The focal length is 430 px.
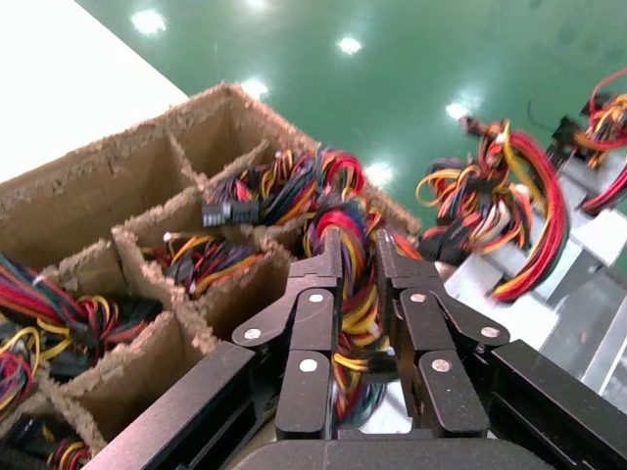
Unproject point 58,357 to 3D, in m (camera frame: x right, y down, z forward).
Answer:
(-0.180, 0.087, 0.305)

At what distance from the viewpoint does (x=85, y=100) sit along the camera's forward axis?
0.82 meters

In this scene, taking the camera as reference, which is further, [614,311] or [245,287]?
[614,311]

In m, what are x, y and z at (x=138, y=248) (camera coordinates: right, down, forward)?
(-0.146, 0.011, 0.362)

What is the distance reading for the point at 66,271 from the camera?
0.33 metres

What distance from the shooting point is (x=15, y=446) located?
0.25 m

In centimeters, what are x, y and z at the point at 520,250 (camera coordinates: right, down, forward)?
(17.1, 1.3, 34.4)

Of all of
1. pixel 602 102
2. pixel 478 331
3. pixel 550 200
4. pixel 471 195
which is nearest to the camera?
pixel 478 331

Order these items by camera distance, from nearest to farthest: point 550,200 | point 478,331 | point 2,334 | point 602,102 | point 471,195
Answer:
point 478,331 → point 2,334 → point 550,200 → point 471,195 → point 602,102

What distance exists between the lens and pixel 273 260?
0.36 m

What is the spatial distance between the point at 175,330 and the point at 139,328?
0.097 feet

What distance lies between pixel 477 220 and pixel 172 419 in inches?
13.37

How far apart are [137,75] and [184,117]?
0.56 m

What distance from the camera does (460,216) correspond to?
374mm

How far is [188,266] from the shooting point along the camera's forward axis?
1.128 ft

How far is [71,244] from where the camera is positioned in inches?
16.30

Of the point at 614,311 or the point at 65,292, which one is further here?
the point at 614,311

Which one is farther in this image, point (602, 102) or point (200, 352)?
point (602, 102)

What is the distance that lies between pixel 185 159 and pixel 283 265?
14.7 centimetres

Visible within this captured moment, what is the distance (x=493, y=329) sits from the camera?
0.339ft

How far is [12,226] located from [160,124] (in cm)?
15.1

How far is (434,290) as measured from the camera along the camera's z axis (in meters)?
0.12

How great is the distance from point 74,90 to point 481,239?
0.81 meters
